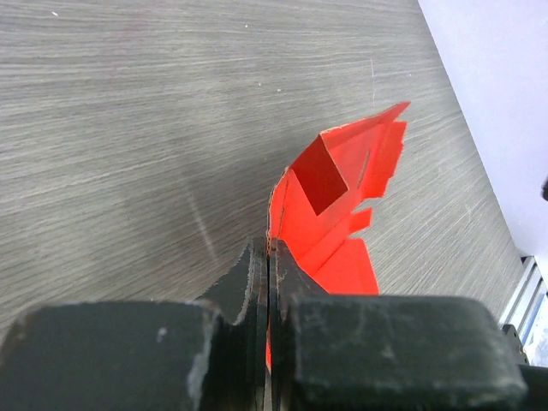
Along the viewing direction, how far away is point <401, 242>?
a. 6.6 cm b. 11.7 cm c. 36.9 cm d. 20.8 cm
c
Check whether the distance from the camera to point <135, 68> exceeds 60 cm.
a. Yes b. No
b
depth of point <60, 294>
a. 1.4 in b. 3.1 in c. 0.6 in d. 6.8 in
d
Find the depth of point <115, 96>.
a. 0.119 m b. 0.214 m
b
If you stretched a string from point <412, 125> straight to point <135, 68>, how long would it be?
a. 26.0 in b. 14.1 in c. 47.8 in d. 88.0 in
b
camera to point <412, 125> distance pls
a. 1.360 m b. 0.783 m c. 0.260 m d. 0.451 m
d
